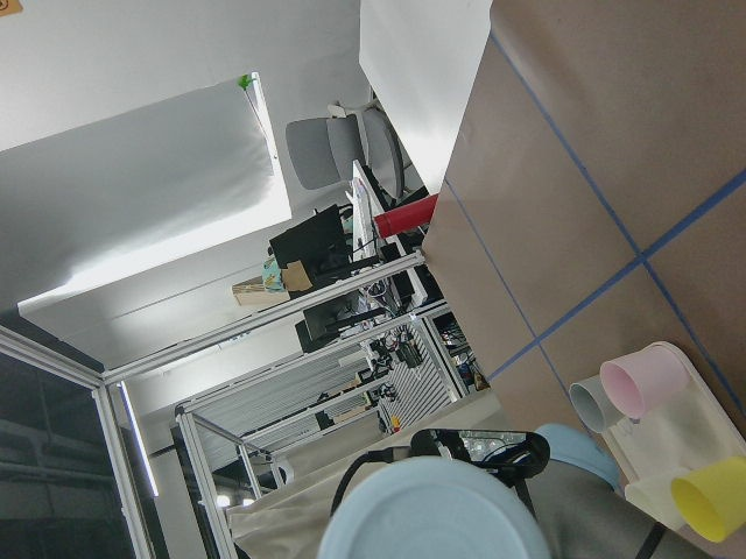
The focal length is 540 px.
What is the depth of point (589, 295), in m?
0.82
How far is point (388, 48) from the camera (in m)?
1.48
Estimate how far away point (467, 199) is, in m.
1.11
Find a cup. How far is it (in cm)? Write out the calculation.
Location: (641, 379)
Edge pixels: (610, 398), (675, 355)
Apparent size = √((675 - 610)² + (398 - 355)²) = 78 px
Physical size ≈ 9.6 cm
Distance = focal length × physical size / apparent size = 540 × 9.6 / 78 = 66.5 cm
